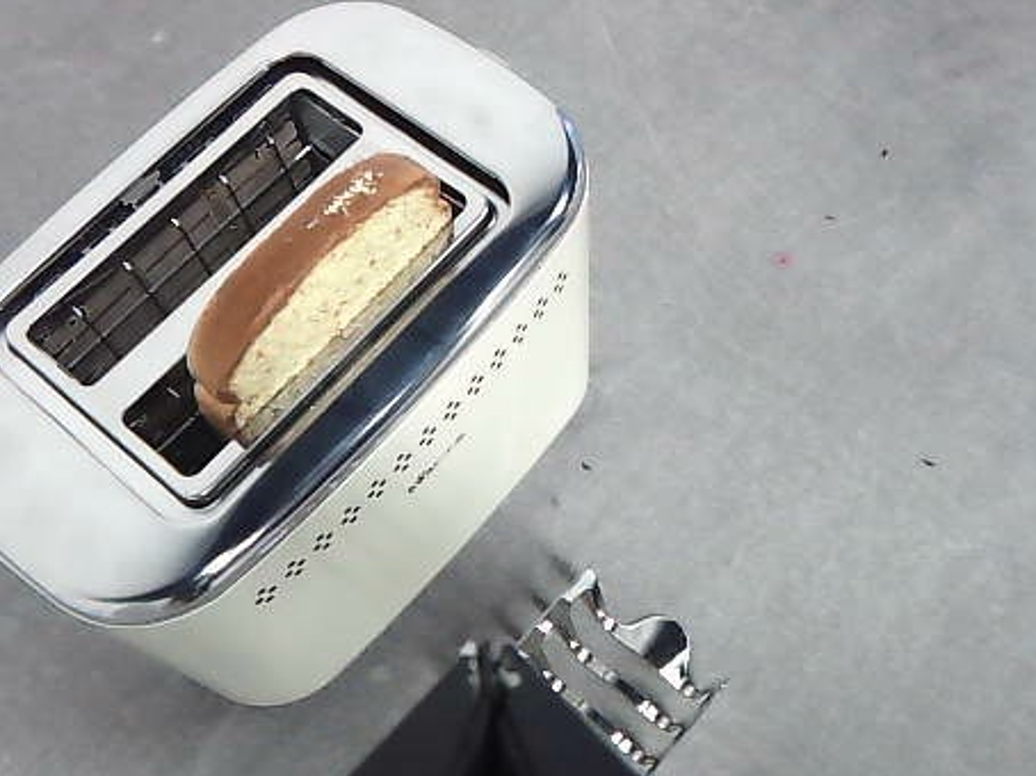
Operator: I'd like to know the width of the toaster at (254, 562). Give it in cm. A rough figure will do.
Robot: 25
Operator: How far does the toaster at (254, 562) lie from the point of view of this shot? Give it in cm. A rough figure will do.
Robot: 34
